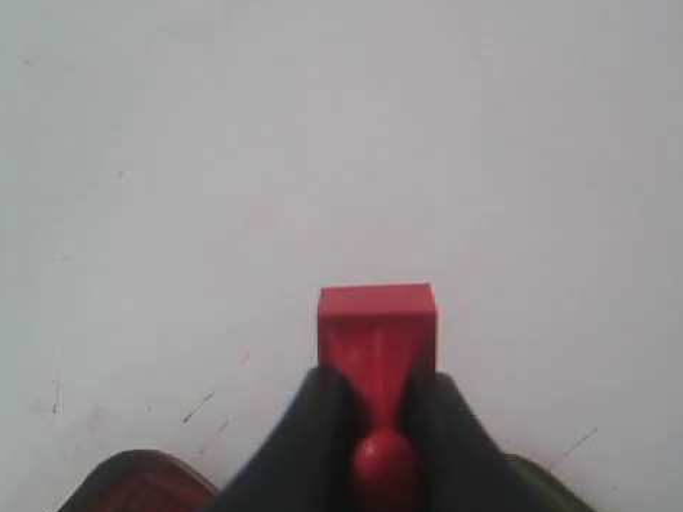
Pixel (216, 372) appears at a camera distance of 12.8 in.
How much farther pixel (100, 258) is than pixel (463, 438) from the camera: 10.3 in.
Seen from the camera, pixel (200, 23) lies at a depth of 15.9 in.
